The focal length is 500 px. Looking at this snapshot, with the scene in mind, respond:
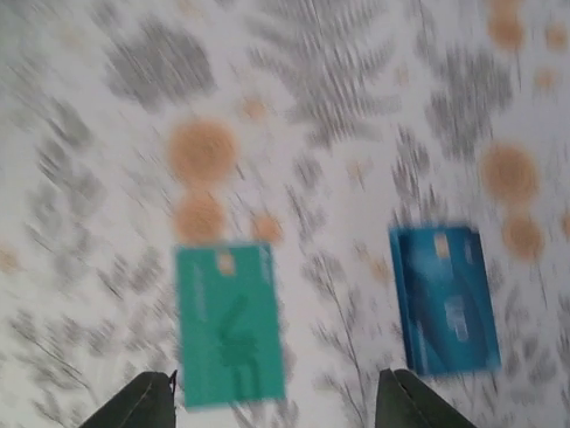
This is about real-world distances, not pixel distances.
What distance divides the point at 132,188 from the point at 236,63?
9.9 centimetres

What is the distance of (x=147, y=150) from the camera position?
0.28 metres

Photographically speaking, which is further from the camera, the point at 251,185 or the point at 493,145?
the point at 493,145

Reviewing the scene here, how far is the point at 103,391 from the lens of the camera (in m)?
0.25

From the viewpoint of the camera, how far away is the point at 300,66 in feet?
1.03

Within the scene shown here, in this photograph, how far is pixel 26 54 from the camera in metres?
0.28

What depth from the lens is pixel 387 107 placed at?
1.046 feet

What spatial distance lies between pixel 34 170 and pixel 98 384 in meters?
0.12

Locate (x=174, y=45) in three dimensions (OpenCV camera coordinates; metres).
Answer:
(-0.066, -0.101, 0.300)

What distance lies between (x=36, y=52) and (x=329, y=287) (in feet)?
0.70

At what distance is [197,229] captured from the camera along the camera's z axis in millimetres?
277

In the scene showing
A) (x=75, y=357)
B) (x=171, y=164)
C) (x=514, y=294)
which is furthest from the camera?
(x=514, y=294)

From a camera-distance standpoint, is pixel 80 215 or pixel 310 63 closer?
pixel 80 215

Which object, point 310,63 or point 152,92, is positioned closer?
point 152,92

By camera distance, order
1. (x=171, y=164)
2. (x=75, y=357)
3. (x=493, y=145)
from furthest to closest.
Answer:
(x=493, y=145)
(x=171, y=164)
(x=75, y=357)

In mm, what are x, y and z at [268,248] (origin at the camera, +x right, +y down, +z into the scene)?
(-10, 19, 282)

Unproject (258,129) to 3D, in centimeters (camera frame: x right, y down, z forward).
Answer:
(-1.6, -5.0, 29.8)

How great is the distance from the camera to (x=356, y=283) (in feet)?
0.94

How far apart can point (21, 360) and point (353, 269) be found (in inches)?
7.13

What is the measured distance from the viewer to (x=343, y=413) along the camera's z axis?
0.27m

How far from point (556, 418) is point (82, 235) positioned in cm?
28.9

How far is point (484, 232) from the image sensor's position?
312 millimetres

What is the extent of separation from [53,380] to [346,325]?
0.15m
